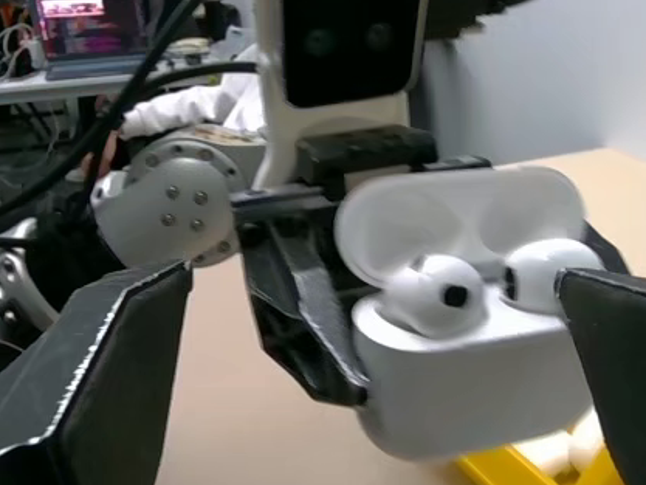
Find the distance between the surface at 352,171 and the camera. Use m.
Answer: 0.171 metres
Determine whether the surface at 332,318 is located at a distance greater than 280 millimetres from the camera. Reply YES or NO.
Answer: NO
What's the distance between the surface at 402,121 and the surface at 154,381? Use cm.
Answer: 13.3 centimetres
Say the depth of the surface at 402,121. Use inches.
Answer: 7.6 inches
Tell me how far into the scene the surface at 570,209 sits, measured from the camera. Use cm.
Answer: 12.6 centimetres
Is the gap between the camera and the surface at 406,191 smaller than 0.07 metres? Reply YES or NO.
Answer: NO
